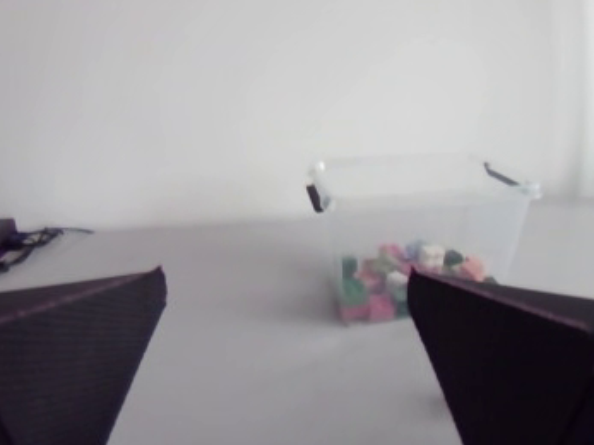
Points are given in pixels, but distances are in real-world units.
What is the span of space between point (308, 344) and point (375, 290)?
4.10 inches

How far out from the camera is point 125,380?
80 millimetres

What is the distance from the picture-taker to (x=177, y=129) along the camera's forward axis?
74.7cm

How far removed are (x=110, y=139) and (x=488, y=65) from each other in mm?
872

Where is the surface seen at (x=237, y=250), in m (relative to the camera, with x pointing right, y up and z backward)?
(-0.109, -0.052, -0.701)

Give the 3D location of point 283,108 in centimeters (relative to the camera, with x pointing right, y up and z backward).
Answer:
(-2.7, 23.0, -76.2)

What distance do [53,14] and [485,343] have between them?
0.895 metres

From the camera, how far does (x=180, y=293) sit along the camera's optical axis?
564 millimetres

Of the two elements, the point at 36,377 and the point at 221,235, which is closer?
the point at 36,377

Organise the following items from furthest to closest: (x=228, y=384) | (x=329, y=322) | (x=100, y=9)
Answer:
(x=100, y=9), (x=329, y=322), (x=228, y=384)

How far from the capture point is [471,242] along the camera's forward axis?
443 millimetres

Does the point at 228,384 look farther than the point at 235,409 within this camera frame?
Yes

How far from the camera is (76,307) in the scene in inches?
2.48

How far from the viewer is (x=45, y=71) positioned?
654mm

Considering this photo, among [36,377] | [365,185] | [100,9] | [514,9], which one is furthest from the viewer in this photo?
[514,9]

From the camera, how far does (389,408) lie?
35.0 centimetres

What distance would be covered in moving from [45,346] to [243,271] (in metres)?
0.580

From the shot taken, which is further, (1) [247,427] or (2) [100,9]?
(2) [100,9]

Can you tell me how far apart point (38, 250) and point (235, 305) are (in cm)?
48.1

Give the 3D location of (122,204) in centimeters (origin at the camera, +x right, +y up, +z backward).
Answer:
(-37.9, 3.3, -78.5)

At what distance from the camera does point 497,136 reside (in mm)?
852

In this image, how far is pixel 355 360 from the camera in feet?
1.388

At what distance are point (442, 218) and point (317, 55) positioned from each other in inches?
18.62
